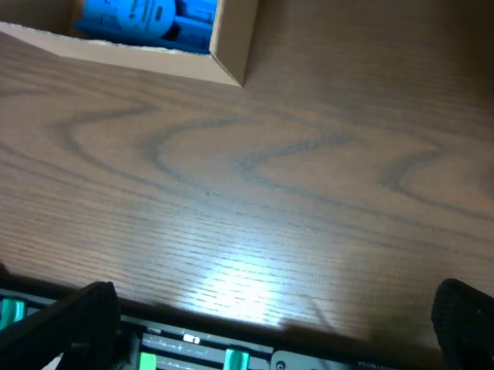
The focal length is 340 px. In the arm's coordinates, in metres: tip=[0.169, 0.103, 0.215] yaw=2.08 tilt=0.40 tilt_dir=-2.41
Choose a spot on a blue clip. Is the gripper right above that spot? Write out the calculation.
Blue clip: at (160, 24)
Spot straight below the gripper: (295, 211)
Offset right in the image ≈ -0.121 m
Offset up in the image ≈ 0.168 m
Image right, in the arm's axes = (cos(yaw), sin(yaw)) = (cos(2.08), sin(2.08)) = (-0.487, 0.873)
Image up, in the arm's axes = (-sin(yaw), cos(yaw)) = (-0.873, -0.487)
Move = offset right × image right + offset up × image up = -0.121 × (-0.487, 0.873) + 0.168 × (-0.873, -0.487) = (-0.088, -0.187) m
Target = tip + move = (0.169, 0.103) + (-0.088, -0.187) = (0.081, -0.084) m
Length of the move = √((-0.088)² + (-0.187)²) = 0.207 m
Lined up (within 0.02 m)? 0.207 ≥ 0.02, so no
